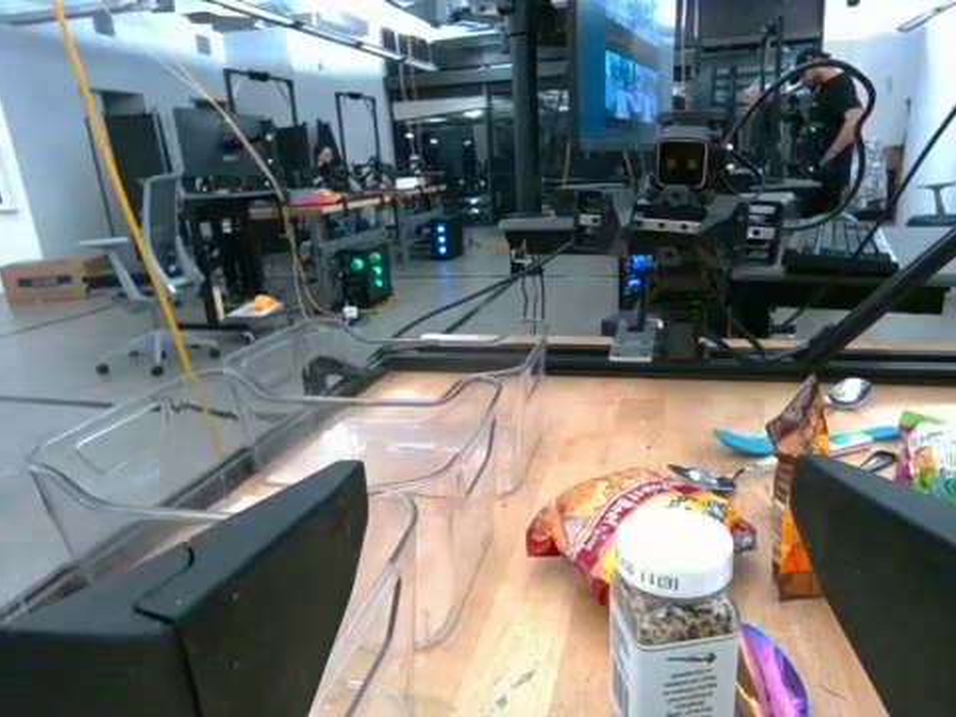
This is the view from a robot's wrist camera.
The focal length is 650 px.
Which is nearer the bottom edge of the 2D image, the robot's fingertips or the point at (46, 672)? the point at (46, 672)
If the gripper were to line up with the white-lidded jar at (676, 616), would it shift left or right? right
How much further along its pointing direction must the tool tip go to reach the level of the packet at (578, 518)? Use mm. 255
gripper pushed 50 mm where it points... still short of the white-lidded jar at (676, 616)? yes
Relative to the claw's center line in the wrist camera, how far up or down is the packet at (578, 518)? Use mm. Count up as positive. -176
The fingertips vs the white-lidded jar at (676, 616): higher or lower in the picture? higher
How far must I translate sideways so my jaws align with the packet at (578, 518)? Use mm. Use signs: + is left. -29
